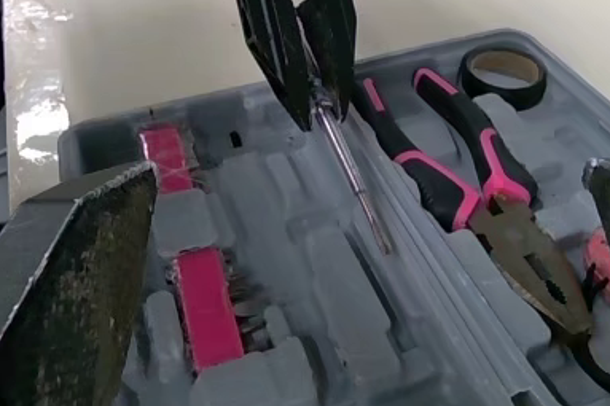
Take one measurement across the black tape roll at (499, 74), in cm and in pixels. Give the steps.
Real span ≈ 4.1 cm
Edges: (462, 63), (545, 89)
Span in pixels = √((545 - 462)² + (89 - 63)²) = 87 px
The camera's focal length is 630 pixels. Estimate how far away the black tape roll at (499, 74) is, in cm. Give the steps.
Depth = focal length × real span / span in pixels = 630 × 4.1 / 87 = 29.7 cm
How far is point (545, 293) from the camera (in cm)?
21.6
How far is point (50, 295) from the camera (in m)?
0.065
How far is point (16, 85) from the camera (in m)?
0.353
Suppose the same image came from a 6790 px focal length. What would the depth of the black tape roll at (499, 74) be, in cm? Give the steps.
Depth = focal length × real span / span in pixels = 6790 × 4.1 / 87 = 320.0 cm
